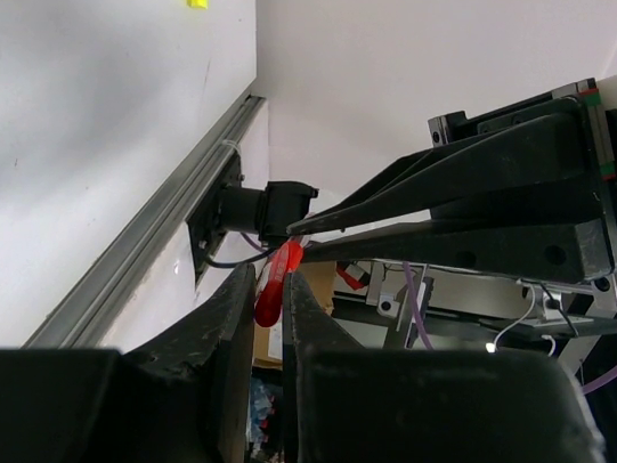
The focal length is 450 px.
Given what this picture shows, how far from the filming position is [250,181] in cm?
78.1

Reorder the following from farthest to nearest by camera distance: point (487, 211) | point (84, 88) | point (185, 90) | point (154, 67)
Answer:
1. point (185, 90)
2. point (154, 67)
3. point (84, 88)
4. point (487, 211)

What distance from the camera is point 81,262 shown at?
1.096 ft

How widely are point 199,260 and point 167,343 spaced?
1.658 ft

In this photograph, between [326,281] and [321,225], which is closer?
[321,225]

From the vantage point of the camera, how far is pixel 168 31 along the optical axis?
16.39 inches

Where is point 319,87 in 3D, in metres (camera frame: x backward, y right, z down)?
(-0.799, 0.020, -0.258)

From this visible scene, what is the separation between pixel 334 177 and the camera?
898 millimetres

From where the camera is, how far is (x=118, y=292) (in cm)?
40.6

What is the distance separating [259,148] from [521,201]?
2.232 feet

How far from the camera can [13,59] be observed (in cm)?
24.0

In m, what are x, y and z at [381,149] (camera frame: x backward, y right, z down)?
(-0.846, 0.136, -0.153)

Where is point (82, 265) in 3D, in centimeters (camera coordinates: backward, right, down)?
(-33.6, -17.4, 2.6)

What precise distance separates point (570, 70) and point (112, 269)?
28.54 inches

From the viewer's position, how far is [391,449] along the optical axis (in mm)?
30

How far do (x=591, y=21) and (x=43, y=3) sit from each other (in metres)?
0.727

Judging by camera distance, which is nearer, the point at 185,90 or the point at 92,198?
the point at 92,198

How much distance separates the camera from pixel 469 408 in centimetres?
3.2

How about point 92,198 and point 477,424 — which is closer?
point 477,424

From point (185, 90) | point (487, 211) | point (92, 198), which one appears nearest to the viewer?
point (487, 211)

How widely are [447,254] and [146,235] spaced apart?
33.9cm

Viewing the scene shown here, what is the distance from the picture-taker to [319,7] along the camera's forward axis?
2.370ft

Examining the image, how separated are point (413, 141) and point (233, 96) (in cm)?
35.2
